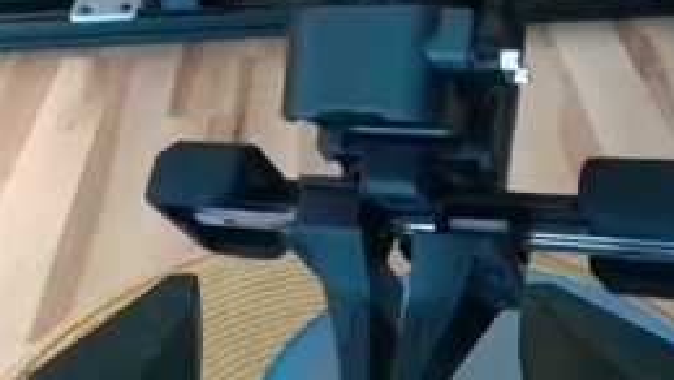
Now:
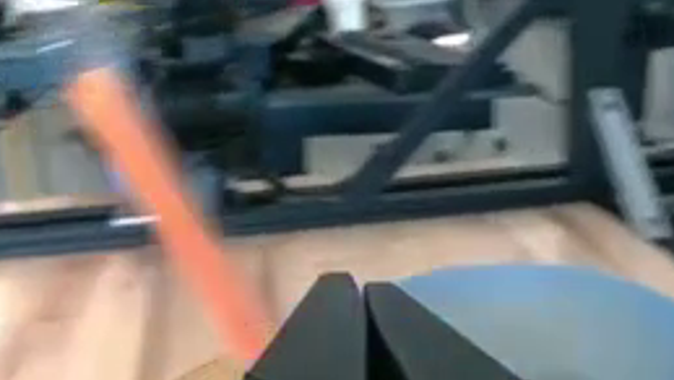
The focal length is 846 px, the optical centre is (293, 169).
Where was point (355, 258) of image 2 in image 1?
hidden
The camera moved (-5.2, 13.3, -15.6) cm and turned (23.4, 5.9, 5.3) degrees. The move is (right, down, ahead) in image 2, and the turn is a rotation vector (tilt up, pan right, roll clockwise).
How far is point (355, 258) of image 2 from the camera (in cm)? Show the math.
Same point in image 1: hidden, so can't triangulate
Depth ≈ 54.8 cm
